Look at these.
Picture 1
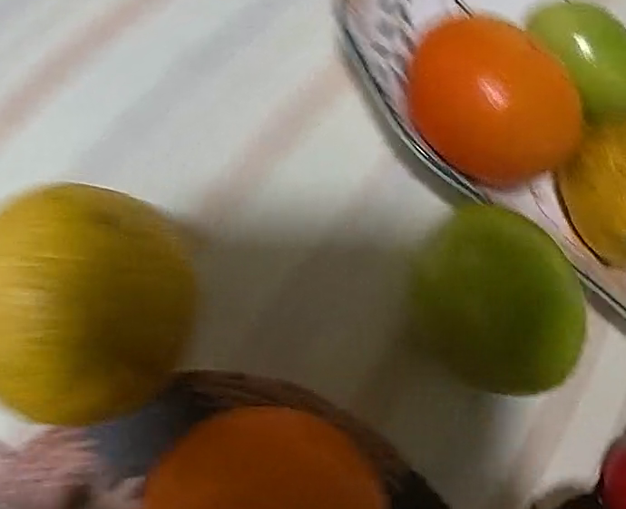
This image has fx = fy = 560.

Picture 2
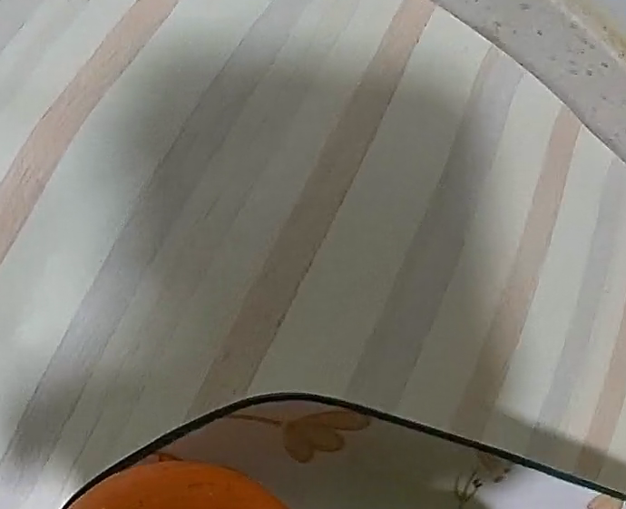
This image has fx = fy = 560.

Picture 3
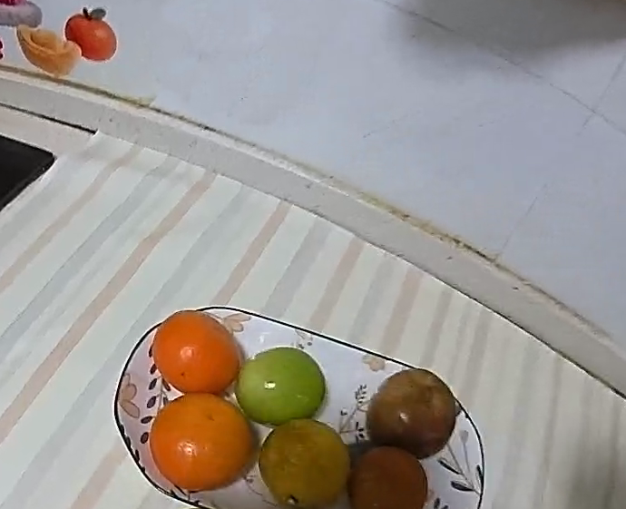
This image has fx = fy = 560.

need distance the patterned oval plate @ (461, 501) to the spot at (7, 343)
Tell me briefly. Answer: My estimate is 36.4 centimeters.
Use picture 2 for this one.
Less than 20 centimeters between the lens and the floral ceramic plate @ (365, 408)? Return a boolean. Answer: True
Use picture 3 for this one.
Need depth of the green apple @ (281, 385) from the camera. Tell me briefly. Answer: Roughly 35.6 centimeters from the viewpoint.
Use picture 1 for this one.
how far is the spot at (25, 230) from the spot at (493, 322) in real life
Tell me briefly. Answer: It comes to 11.8 centimeters.
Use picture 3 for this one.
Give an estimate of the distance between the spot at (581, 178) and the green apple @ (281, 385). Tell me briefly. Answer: I get 30.7 centimeters.
